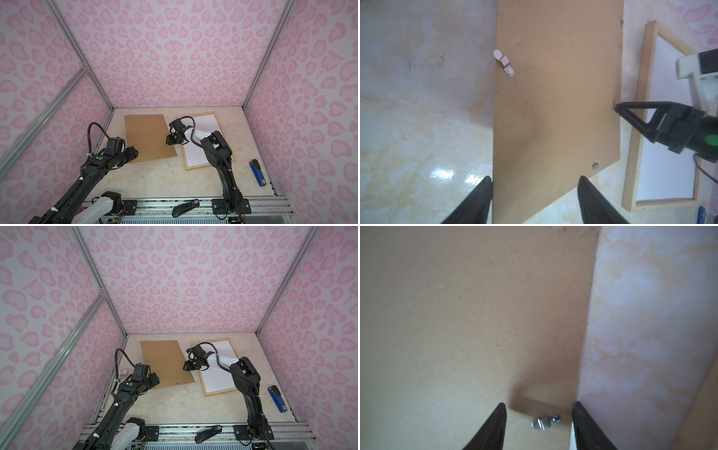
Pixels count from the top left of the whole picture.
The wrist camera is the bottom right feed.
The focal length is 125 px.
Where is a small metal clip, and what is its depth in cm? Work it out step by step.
Location: (545, 420)
Endpoints: (532, 426), (561, 419)
Size in the image = √((561 - 532)² + (426 - 419)²) = 30 px
True size ≈ 2.4 cm
Distance = focal length × true size / size in the image = 125 × 2.4 / 30 = 10.0 cm
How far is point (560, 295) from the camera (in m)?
0.091
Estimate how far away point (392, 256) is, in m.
0.123
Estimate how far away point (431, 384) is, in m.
0.118
